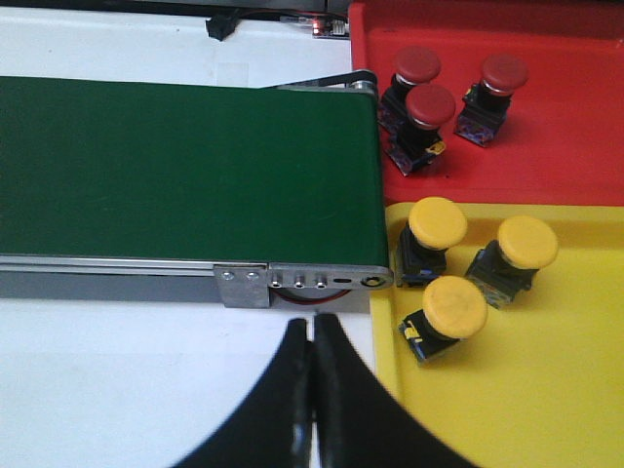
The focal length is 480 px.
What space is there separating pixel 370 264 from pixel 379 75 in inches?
9.99

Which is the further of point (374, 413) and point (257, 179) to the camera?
point (257, 179)

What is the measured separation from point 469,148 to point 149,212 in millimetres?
287

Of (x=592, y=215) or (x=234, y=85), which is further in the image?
(x=234, y=85)

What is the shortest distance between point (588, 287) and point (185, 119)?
33.2 centimetres

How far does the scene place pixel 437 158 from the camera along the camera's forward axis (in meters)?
0.43

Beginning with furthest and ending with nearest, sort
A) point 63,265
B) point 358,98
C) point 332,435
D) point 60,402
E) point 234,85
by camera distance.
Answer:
point 234,85 > point 358,98 > point 60,402 > point 63,265 > point 332,435

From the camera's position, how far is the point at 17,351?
1.096 feet

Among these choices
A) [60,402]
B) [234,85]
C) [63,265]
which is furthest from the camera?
[234,85]

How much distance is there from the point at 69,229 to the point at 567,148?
16.49 inches

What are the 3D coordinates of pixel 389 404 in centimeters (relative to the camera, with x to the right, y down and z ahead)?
(1.3, 2.9, 7.6)

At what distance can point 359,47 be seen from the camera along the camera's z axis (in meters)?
0.46

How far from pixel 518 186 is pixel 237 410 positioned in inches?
15.79

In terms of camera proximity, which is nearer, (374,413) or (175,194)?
(374,413)

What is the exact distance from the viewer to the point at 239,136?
1.141ft

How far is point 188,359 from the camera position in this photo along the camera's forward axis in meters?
0.34

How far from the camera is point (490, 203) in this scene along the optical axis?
37.8cm

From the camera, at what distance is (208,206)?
0.32 m

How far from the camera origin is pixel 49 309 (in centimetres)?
35.0

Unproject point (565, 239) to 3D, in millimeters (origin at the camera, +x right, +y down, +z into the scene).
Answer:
(203, 13, 384)

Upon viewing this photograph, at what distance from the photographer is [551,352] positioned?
0.35 metres

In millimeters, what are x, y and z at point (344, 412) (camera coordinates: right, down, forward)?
(5, 29, 73)

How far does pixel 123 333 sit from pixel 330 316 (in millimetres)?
274
